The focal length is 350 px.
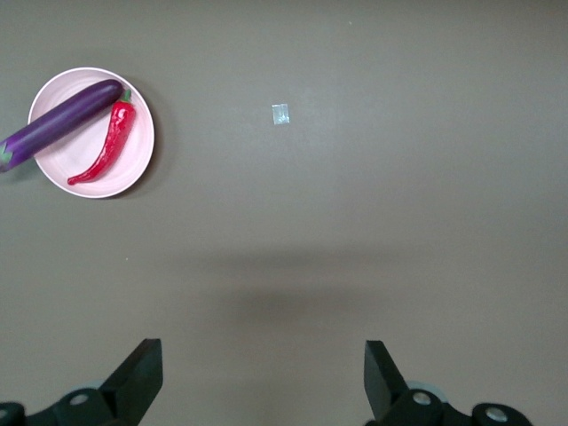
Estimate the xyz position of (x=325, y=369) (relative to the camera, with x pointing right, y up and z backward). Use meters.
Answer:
(0.066, -0.262, -0.588)

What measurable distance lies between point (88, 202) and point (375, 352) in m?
0.570

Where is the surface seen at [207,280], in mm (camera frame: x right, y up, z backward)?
(-133, -106, -576)

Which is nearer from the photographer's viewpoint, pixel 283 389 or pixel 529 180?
pixel 529 180

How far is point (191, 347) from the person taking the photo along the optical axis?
0.591m

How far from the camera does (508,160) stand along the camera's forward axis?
1.765 feet

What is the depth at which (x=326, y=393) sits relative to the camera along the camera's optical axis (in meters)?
0.594

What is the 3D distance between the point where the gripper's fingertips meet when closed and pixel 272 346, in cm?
45.1

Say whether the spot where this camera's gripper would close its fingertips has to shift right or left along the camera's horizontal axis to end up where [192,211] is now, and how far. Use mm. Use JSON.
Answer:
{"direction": "left", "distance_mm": 145}

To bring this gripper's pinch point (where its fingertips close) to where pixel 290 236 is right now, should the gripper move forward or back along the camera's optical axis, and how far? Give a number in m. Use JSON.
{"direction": "forward", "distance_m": 0.399}

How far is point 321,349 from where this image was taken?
23.00 inches

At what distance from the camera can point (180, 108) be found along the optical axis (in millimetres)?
544

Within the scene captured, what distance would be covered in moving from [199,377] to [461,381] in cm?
45.3

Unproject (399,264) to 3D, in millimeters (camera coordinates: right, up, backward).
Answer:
(185, -77, -563)

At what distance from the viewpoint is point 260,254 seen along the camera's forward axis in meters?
0.568

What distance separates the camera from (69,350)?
0.599 m

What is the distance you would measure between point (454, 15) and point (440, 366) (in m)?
0.565

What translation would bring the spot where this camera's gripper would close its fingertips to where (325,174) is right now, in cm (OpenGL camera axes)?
(7.2, 13.0, -38.6)

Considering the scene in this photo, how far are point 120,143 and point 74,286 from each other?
26.0cm

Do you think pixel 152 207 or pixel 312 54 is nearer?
pixel 312 54

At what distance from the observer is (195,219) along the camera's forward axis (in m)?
0.565

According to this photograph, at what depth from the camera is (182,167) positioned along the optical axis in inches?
21.86

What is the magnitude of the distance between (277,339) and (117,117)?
0.437 meters

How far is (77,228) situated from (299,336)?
0.415 meters
